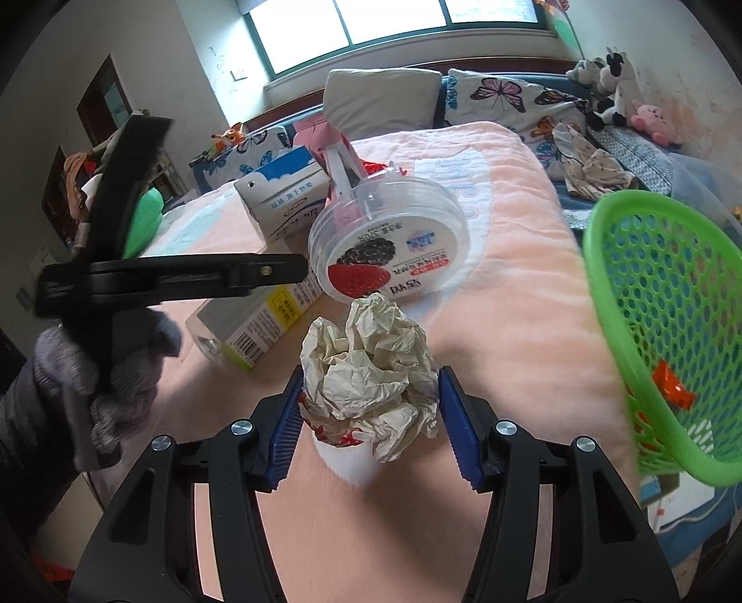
Where is the crumpled paper ball located with respect to the camera? Answer as x, y, z in cm, with axes x right, y down, z forward.
-0.2, 2.2, 10.0
How many cm is the berry label from the camera along each axis? The axes are x right, y down, z forward; give signed x, y, z.
0.9, -2.5, 14.7
